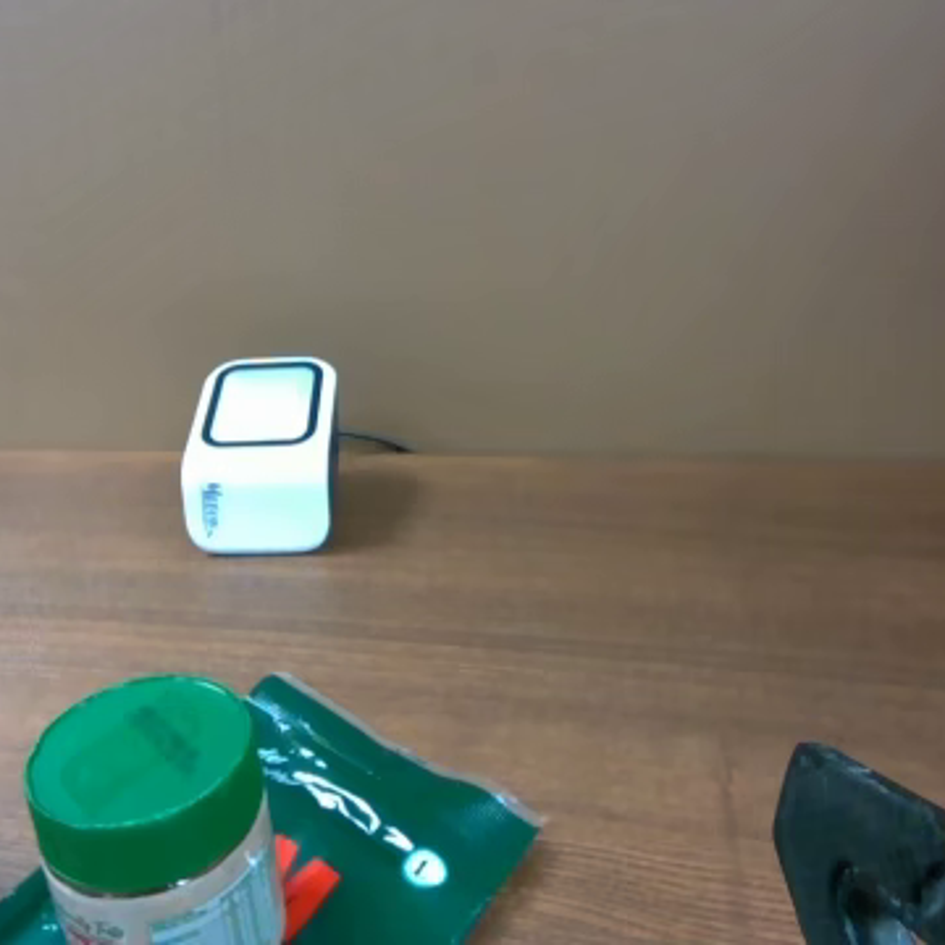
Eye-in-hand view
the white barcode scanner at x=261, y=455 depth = 50.9 cm
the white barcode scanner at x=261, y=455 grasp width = 9.3 cm
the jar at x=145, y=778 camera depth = 23.1 cm
